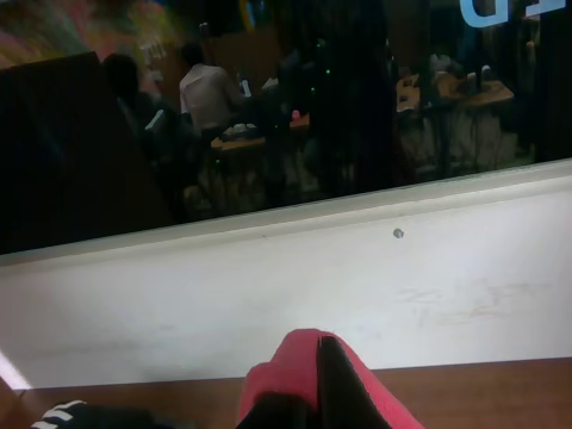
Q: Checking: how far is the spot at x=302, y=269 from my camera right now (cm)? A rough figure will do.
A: 72
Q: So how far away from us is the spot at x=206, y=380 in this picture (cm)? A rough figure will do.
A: 93
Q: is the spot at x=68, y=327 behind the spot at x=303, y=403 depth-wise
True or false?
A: True.
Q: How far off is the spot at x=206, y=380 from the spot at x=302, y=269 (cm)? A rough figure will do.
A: 42
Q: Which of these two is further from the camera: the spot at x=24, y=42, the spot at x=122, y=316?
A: spot at x=122, y=316
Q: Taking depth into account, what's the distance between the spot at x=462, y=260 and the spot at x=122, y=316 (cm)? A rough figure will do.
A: 72
